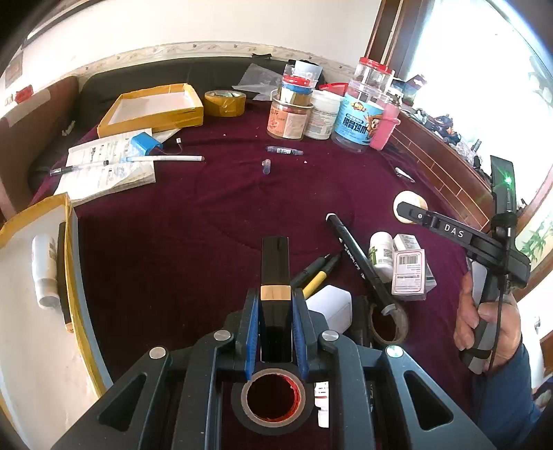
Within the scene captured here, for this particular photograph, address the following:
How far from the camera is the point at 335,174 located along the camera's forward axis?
1.159 feet

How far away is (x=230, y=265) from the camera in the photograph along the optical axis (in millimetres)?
202

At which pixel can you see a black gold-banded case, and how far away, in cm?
[275, 273], 11.7 cm

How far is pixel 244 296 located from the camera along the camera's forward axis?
0.18m

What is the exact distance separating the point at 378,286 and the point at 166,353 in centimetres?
18.5

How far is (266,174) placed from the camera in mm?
310

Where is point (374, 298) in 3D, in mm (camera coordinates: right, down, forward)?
(98, 59, 184)

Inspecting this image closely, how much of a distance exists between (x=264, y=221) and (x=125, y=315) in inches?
7.14

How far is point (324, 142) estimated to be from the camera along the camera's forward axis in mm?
440

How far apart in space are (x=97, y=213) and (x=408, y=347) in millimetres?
403

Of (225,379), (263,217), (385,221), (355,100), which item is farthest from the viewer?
(355,100)

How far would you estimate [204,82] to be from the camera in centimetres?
104.6

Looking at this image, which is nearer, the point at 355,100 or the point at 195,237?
the point at 195,237

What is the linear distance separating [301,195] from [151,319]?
24.2 cm

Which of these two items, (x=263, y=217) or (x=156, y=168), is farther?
(x=156, y=168)

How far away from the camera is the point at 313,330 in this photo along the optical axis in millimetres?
84

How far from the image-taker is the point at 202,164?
29.8cm

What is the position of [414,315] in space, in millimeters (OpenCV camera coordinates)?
(169, 92, 200)
